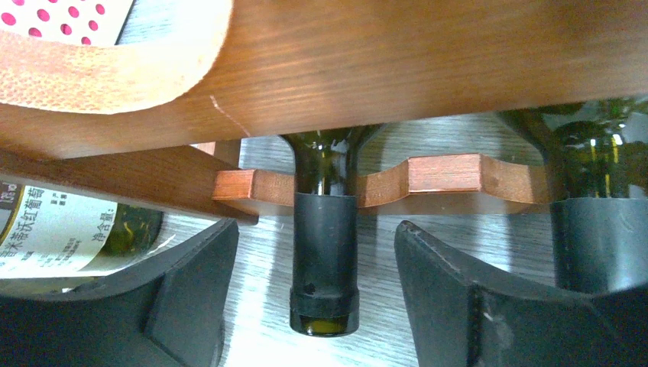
Tell me the gap between the fingertips and the label located at <55, 222>. 12.6 centimeters
What side-to-side motion aligns the claw with the bottle located at <325, 297>? 0.5 centimeters to the right
